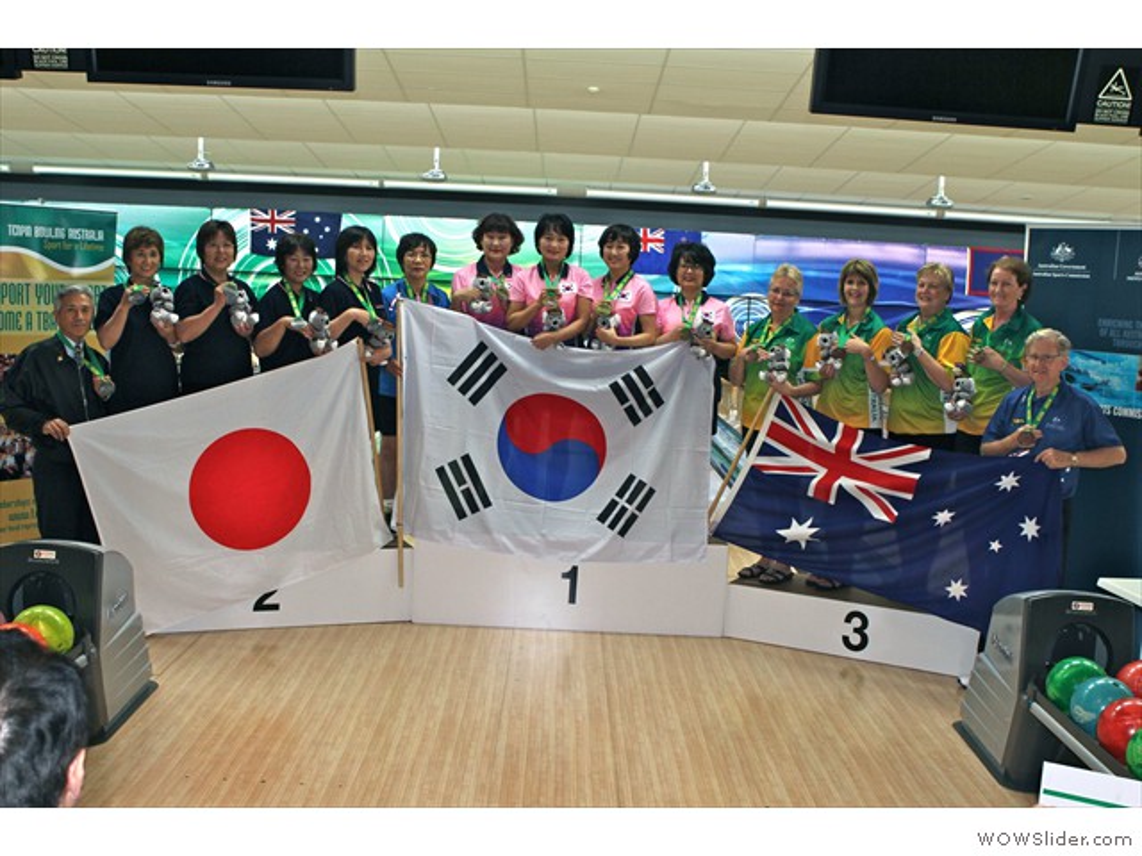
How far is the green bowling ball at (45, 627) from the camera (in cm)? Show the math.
Opposite edges: (20, 612), (73, 648)
Actual size ≈ 21.4 cm
Apparent size = √((73 - 20)² + (648 - 612)²) = 64 px
Focal length ≈ 890 px
Distance = focal length × actual size / apparent size = 890 × 21.4 / 64 = 297.6 cm
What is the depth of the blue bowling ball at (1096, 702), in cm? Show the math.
Opposite edges: (1117, 679), (1075, 722)
Actual size ≈ 18.3 cm
Apparent size = √((1117 - 1075)² + (722 - 679)²) = 60 px
Distance = focal length × actual size / apparent size = 890 × 18.3 / 60 = 271.4 cm
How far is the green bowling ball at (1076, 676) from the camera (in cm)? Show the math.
Opposite edges: (1050, 700), (1096, 661)
Actual size ≈ 19.7 cm
Apparent size = √((1096 - 1050)² + (700 - 661)²) = 60 px
Distance = focal length × actual size / apparent size = 890 × 19.7 / 60 = 292.2 cm
